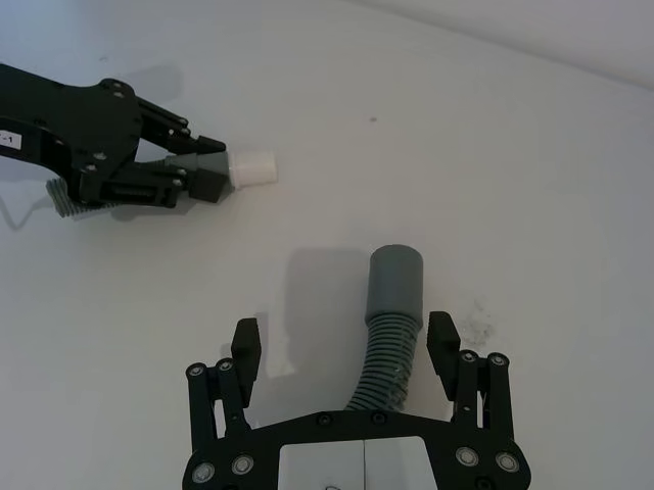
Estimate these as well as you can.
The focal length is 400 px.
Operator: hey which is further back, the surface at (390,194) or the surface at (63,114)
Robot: That's the surface at (390,194).
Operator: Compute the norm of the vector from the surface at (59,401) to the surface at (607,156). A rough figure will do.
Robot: Estimated: 37 cm.
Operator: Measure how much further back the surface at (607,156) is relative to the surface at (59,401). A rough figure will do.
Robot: by 10 cm
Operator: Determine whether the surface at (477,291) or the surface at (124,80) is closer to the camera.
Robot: The surface at (477,291) is closer to the camera.
